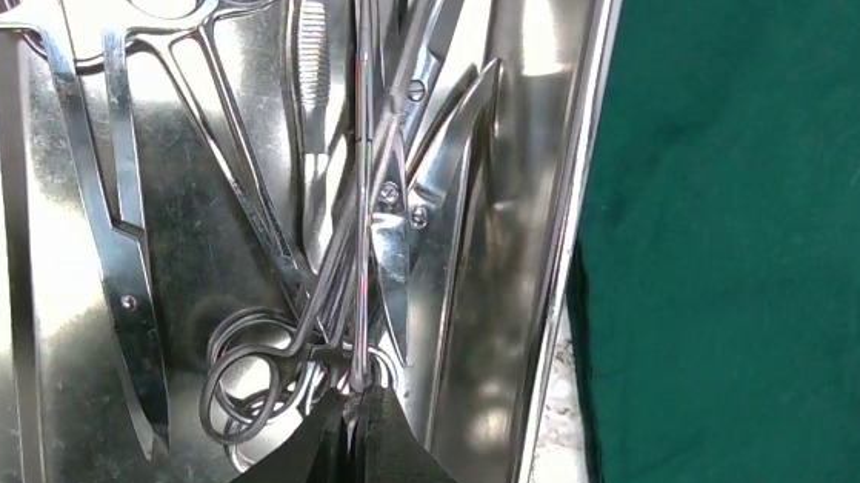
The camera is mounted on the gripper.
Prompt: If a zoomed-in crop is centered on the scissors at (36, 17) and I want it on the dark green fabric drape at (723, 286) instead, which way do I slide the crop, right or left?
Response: right

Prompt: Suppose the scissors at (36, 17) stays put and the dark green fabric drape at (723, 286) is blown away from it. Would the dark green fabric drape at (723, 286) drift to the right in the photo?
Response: yes

